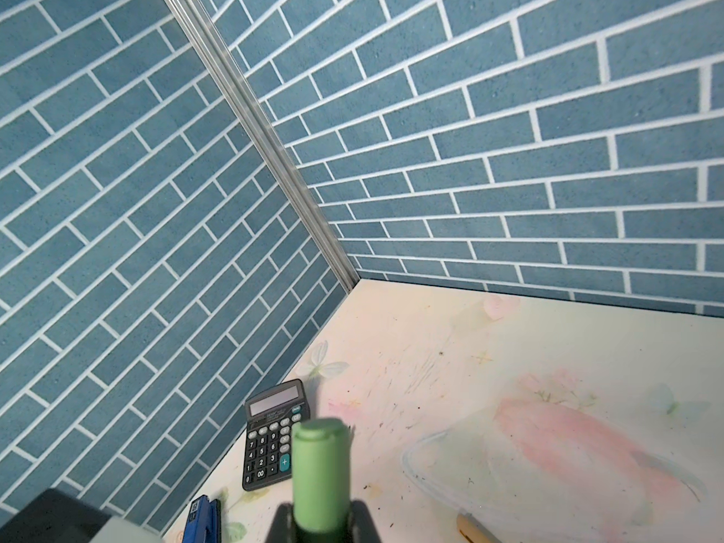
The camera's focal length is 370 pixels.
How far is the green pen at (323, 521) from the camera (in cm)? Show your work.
Real size ≈ 1.1 cm
Edge pixels: (294, 521), (346, 521)
Size in pixels = 346 - 294 = 52 px
Distance = focal length · real size / size in pixels = 370 · 1.1 / 52 = 7.8 cm
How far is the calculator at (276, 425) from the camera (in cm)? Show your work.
Real size ≈ 14.8 cm
Edge pixels: (275, 482), (278, 385)
Size in pixels = √((278 - 275)² + (482 - 385)²) = 97 px
Distance = focal length · real size / size in pixels = 370 · 14.8 / 97 = 56.5 cm
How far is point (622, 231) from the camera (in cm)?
40.8
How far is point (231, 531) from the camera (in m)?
0.543
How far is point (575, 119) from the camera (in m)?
0.364
